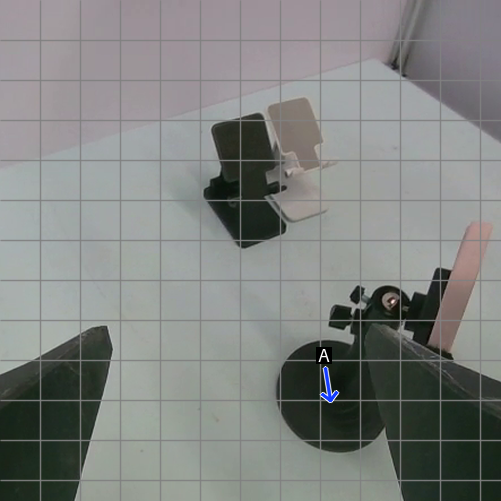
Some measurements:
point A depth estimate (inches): 16.9
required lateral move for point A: right
